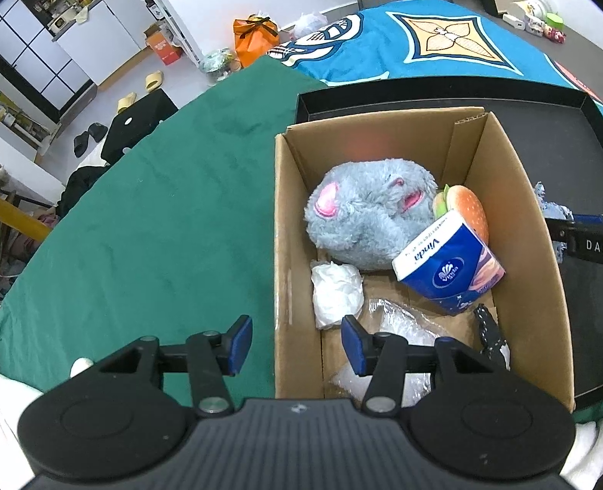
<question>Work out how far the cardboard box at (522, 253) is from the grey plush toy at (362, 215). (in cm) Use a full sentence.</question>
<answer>The actual distance between the cardboard box at (522, 253) and the grey plush toy at (362, 215) is close to 10.7 cm.</answer>
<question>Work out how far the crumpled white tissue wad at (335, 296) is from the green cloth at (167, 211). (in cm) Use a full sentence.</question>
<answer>The actual distance between the crumpled white tissue wad at (335, 296) and the green cloth at (167, 211) is close to 25.1 cm.</answer>
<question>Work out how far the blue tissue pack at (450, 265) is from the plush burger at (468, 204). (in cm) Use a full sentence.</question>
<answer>The actual distance between the blue tissue pack at (450, 265) and the plush burger at (468, 204) is close to 5.2 cm.</answer>
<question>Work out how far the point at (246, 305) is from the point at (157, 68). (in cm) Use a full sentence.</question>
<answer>The actual distance between the point at (246, 305) and the point at (157, 68) is close to 201.3 cm.</answer>
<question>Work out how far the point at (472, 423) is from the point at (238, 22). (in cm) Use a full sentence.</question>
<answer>The actual distance between the point at (472, 423) and the point at (238, 22) is close to 134.9 cm.</answer>
